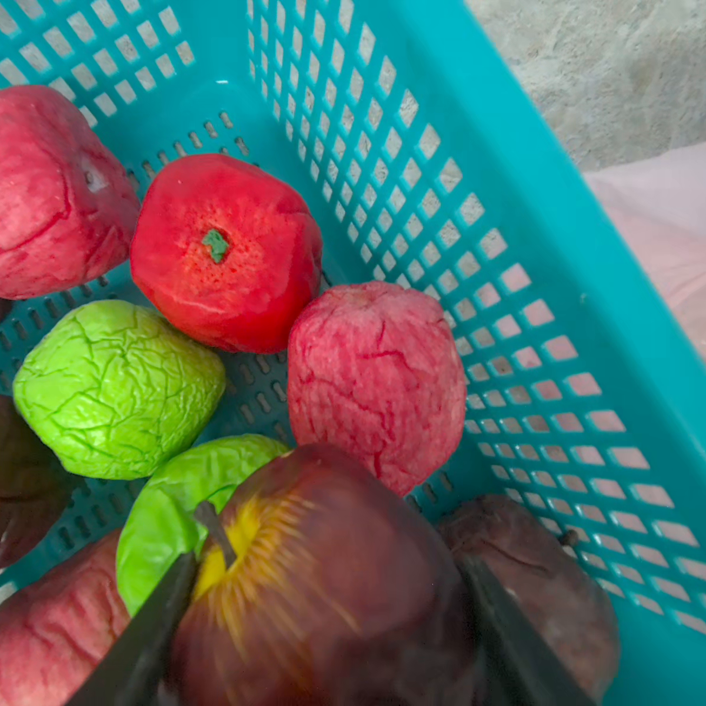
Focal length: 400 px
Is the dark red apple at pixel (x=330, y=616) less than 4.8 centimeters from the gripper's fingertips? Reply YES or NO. YES
